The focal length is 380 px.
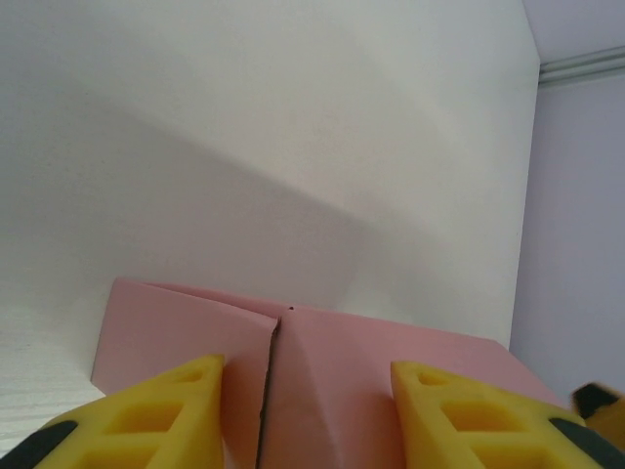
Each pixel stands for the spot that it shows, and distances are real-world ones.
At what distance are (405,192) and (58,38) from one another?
25.0cm

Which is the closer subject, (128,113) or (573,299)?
(128,113)

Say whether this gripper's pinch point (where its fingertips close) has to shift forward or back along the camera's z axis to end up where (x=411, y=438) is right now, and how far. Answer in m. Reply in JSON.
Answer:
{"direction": "back", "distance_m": 0.022}

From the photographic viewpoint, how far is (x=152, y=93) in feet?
0.51

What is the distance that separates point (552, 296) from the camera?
63.9cm

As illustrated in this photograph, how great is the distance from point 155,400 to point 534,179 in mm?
788

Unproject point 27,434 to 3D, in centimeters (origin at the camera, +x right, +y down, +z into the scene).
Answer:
(-9.6, 6.8, 13.0)

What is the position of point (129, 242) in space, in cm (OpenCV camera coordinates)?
(-7.1, 0.3, 15.1)

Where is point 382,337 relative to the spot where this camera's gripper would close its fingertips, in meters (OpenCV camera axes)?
(0.019, -0.005, 0.016)

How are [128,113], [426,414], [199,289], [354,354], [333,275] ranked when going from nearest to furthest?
[426,414]
[354,354]
[199,289]
[128,113]
[333,275]

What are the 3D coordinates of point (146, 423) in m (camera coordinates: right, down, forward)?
(-0.031, 0.036, 0.072)

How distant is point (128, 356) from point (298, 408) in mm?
78

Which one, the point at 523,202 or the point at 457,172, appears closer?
the point at 457,172

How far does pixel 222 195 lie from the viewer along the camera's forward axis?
0.18 m

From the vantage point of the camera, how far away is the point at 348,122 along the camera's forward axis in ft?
0.82

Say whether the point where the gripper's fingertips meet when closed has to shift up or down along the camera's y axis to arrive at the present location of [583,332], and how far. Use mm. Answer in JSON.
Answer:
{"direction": "down", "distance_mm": 121}

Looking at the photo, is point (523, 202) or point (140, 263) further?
point (523, 202)

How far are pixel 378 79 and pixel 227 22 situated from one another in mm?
131

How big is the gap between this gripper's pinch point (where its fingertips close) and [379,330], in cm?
2.7

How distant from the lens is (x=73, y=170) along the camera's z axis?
0.442 ft

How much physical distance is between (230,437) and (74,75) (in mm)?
130

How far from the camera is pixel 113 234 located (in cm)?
14.6

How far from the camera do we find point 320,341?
88mm

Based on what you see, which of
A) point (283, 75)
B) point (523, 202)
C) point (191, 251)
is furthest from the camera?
point (523, 202)

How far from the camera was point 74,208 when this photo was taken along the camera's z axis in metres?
0.14

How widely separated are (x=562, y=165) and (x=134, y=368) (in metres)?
0.78

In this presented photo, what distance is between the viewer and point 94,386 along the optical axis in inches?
5.67
